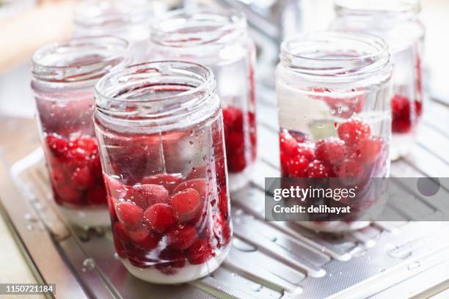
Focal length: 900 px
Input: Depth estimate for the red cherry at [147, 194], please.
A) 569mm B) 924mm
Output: A
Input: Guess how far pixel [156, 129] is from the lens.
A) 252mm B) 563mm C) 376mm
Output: B
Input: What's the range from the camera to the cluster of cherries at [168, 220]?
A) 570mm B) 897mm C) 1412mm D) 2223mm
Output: A
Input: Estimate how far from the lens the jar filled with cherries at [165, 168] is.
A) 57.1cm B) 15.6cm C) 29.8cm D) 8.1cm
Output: A
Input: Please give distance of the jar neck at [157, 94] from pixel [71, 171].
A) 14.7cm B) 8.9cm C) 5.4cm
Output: B
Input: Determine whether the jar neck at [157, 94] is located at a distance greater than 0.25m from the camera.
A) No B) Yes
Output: B
